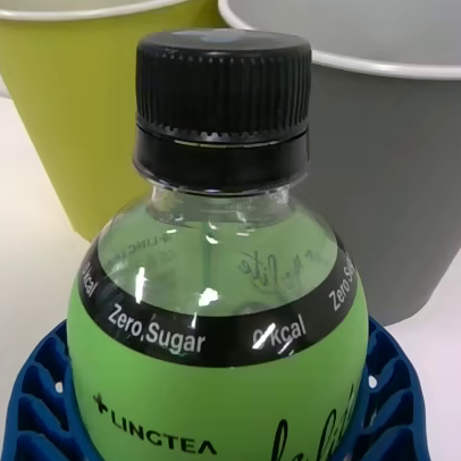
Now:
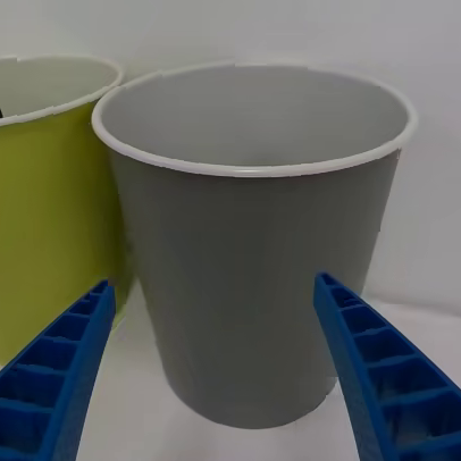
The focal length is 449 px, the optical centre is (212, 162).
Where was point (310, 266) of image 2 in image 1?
[452, 177]
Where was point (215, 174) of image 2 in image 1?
[380, 71]
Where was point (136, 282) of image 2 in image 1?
hidden
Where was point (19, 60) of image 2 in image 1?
out of view
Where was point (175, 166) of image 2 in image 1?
[333, 61]
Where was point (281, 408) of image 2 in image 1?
[381, 312]
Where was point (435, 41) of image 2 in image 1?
out of view
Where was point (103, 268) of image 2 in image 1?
hidden
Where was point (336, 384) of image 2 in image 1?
[433, 295]
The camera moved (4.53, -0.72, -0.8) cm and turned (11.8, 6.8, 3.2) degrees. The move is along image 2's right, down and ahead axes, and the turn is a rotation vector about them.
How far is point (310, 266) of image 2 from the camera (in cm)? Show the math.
Same point in image 1: (452, 177)
Lens distortion: small
With the camera's turn undone = (452, 177) rotated by (-11.8, -6.8, -3.2) degrees = (395, 256)
Parallax in x = 395 − 310 = 85 px
Pixels from centre = 395 − 212 = 183 px
Depth = (focal length × move right − pixels from centre × move ahead) ÷ parallax = (449 × 4.53 − 183 × (-0.8)) ÷ 85 = (2033.97 − (-146.4)) ÷ 85 = 2180.37 ÷ 85 = 25.7 cm
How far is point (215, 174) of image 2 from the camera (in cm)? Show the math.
Same point in image 1: (380, 71)
Lens distortion: small
With the camera's turn undone = (380, 71) rotated by (-11.8, -6.8, -3.2) degrees = (316, 159)
Parallax in x = 316 − 215 = 101 px
Pixels from centre = 316 − 212 = 104 px
Depth = (focal length × move right − pixels from centre × move ahead) ÷ parallax = (449 × 4.53 − 104 × (-0.8)) ÷ 101 = (2033.97 − (-83.2)) ÷ 101 = 2117.17 ÷ 101 = 21.0 cm
